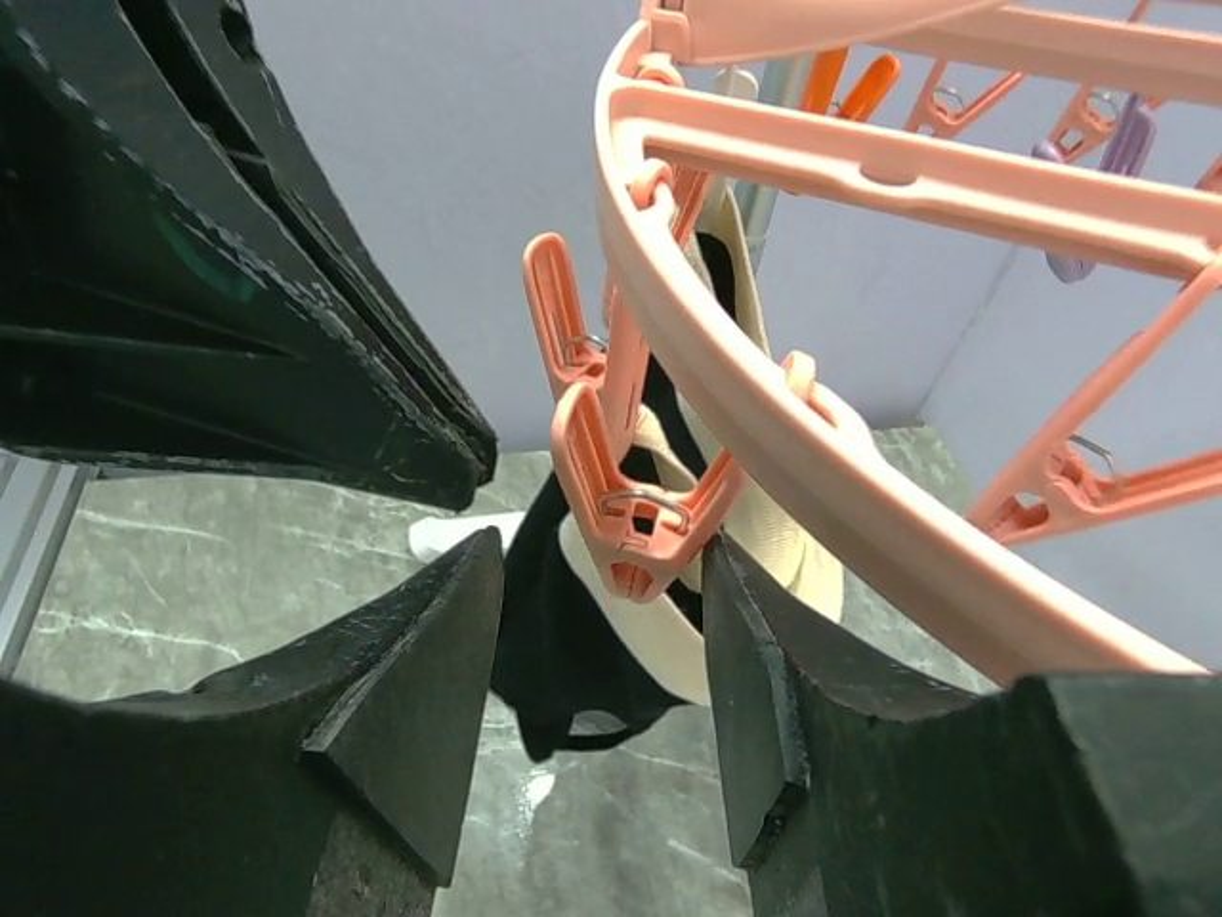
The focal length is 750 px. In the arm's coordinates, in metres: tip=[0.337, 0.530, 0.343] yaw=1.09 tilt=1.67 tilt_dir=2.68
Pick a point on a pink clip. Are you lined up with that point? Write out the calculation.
Pink clip: at (642, 509)
Spot straight below the gripper: (598, 547)
Gap right in the picture ≈ 0.009 m
Gap up in the picture ≈ 0.009 m
Picture right, in the arm's axes = (cos(yaw), sin(yaw)) = (cos(1.09), sin(1.09)) = (0.462, 0.887)
Picture up, in the arm's axes = (-sin(yaw), cos(yaw)) = (-0.887, 0.462)
Move = gap right × picture right + gap up × picture up = 0.009 × (0.462, 0.887) + 0.009 × (-0.887, 0.462) = (-0.004, 0.012) m
Goal = tip + move = (0.337, 0.530) + (-0.004, 0.012) = (0.333, 0.542) m
Distance to move = √((-0.004)² + 0.012²) = 0.013 m
Lined up (within 0.02 m)? 0.013 < 0.02, so yes
